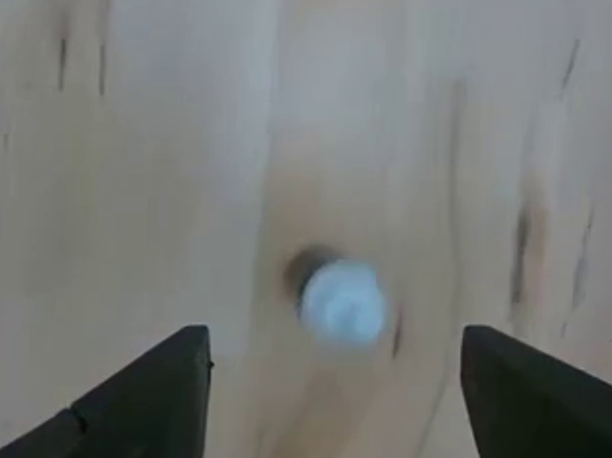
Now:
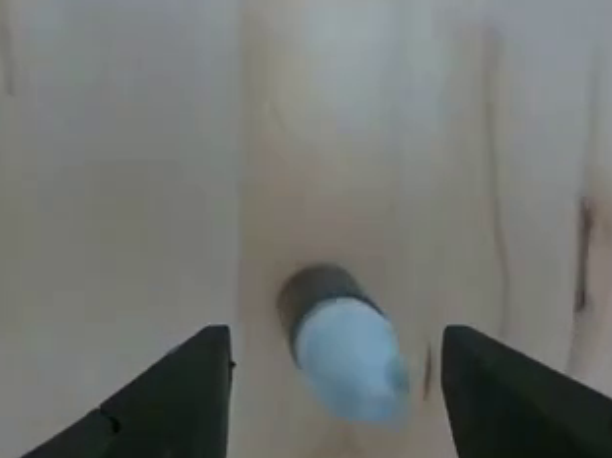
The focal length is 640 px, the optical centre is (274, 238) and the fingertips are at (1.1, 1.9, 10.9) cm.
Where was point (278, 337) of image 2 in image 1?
[285, 299]
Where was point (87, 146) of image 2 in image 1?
[153, 139]
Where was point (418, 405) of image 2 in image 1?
[389, 361]
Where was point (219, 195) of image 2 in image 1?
[246, 187]
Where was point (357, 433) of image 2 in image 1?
[341, 380]
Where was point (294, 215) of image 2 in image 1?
[302, 206]
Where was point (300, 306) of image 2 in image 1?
[303, 276]
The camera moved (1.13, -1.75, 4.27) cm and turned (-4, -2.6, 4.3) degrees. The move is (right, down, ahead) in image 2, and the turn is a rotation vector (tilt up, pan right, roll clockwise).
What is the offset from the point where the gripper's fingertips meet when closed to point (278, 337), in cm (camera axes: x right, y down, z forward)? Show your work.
Match in image 1: (285, 299)
Lens distortion: small
Without the rotation = (285, 299) rotated by (4, 2.6, -4.3) degrees = (317, 252)
Disparity in y = 252 - 337 = -85 px
Pixels from centre = 252 - 238 = 14 px
Depth = (focal length · move down - pixels from centre · move ahead) / disparity = (640 · (-1.75) - 14 · 4.27) / (-85) = (-1120 - 59.78) / (-85) = -1179.78 / (-85) = 13.9 cm
Right of the camera = (x - centre x) · depth / focal length = (278 - 274) · 13.9 / 640 = 0.1 cm
Down from the camera = (y - centre y) · depth / focal length = (337 - 238) · 13.9 / 640 = 2.2 cm
Offset = (right, down, depth) - fingertips = (0.1, 2.2, 13.9) - (1.1, 1.9, 10.9) = (-1.0, 0.3, 3.0) cm
Would the fingertips close on that exact spot? no
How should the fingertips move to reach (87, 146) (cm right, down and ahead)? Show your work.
Match in image 1: (153, 139)
Lens distortion: small
Without the rotation = (153, 139) rotated by (4, 2.6, -4.3) degrees = (173, 102)
Disparity in x = 173 - 87 = 86 px
Pixels from centre = 173 - 274 = -101 px
Depth = (focal length · move right - pixels from centre · move ahead) / disparity = (640 · 1.13 - (-101) · 4.27) / 86 = (723.2 - (-431.27)) / 86 = 1154.47 / 86 = 13.4 cm
Right of the camera = (x - centre x) · depth / focal length = (87 - 274) · 13.4 / 640 = -3.9 cm
Down from the camera = (y - centre y) · depth / focal length = (146 - 238) · 13.4 / 640 = -1.9 cm
Offset = (right, down, depth) - fingertips = (-3.9, -1.9, 13.4) - (1.1, 1.9, 10.9) = (-5.0, -3.8, 2.5) cm
Would the fingertips close on that exact spot? no
